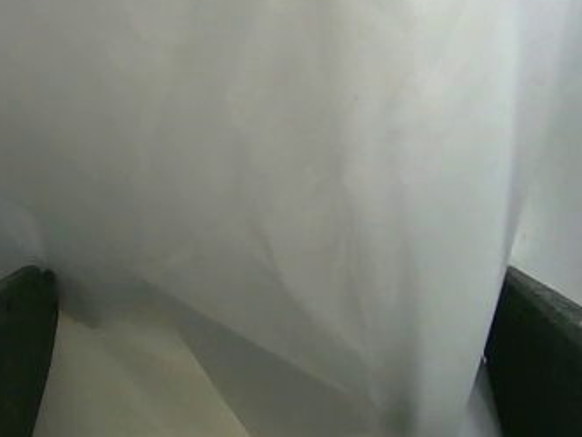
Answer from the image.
- Tell me if the point at (x=27, y=21) is beyond 200 millimeters from the camera. Write 1 for yes and 0 for no.
- 0
- Is the point at (x=149, y=18) farther from the camera than the point at (x=70, y=386), or is it the other way around?
- Looks like the point at (x=70, y=386).
- If I'm looking through this camera, how far away is the point at (x=9, y=323)?
- Approximately 122 millimeters.
